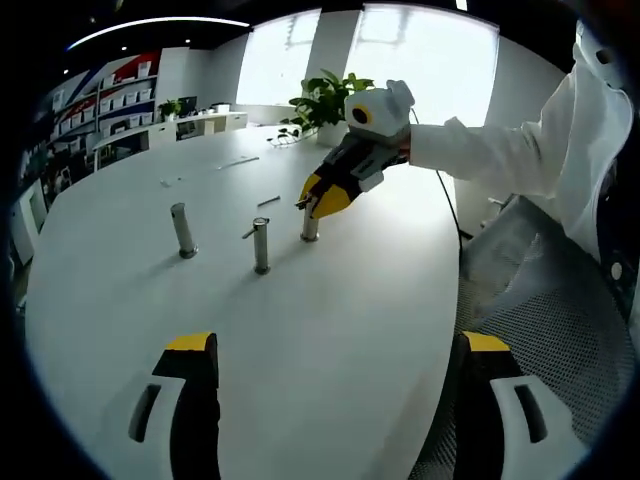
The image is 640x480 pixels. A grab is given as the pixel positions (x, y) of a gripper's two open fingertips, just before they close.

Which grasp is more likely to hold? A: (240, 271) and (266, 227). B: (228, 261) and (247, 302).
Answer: A

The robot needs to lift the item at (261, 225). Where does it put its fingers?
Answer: [[221, 256], [291, 240]]

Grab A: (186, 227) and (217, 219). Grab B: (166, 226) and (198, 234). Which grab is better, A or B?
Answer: B

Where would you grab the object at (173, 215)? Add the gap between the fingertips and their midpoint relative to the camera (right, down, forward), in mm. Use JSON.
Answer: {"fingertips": [[167, 235], [197, 225]], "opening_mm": 41, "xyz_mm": [-175, -16, 200]}

